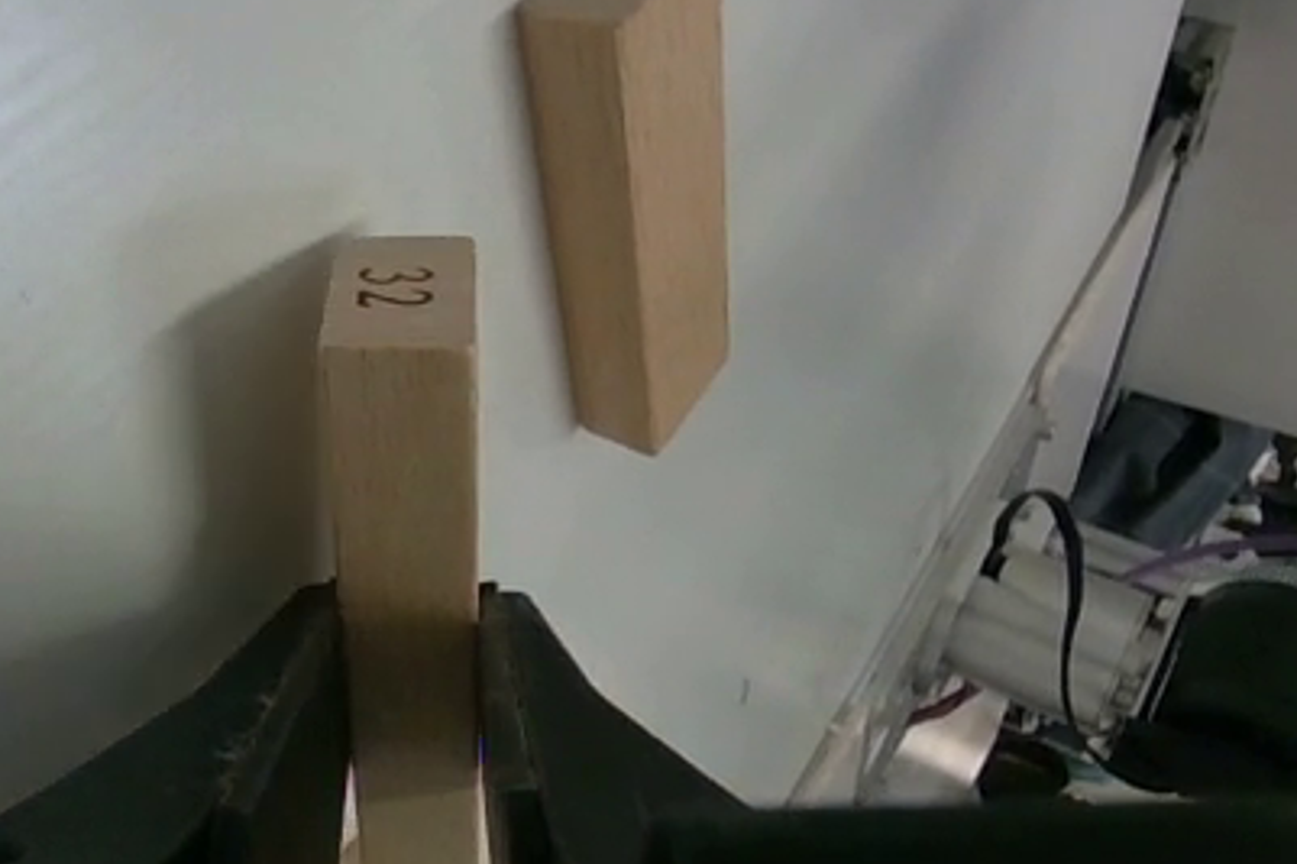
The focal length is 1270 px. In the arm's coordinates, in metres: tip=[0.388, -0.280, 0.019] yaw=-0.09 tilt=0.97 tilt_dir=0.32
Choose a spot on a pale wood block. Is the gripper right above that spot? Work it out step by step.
Pale wood block: pixel (622, 46)
Where the gripper would land: (323, 573)
Offset right in the image ≈ 0.038 m
Offset up in the image ≈ 0.058 m
Image right, in the arm's axes = (cos(yaw), sin(yaw)) = (cos(-0.09), sin(-0.09)) = (0.996, -0.090)
Image up, in the arm's axes = (-sin(yaw), cos(yaw)) = (0.090, 0.996)
Move = offset right × image right + offset up × image up = 0.038 × (0.996, -0.090) + 0.058 × (0.090, 0.996) = (0.043, 0.054) m
Goal = tip + move = (0.388, -0.280) + (0.043, 0.054) = (0.431, -0.226) m
Length of the move = √(0.043² + 0.054²) = 0.069 m
Lined up (within 0.02 m)? 0.069 ≥ 0.02, so no
